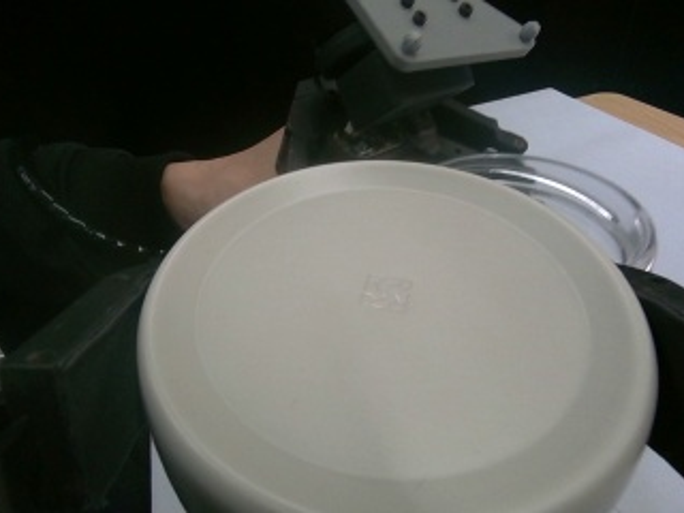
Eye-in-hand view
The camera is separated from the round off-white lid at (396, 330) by 7 centimetres.
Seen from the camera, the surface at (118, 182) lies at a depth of 26 centimetres.
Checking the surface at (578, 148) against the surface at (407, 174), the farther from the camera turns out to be the surface at (578, 148).
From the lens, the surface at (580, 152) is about 46 centimetres away.
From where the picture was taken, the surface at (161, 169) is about 26 centimetres away.
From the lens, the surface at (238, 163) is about 24 centimetres away.
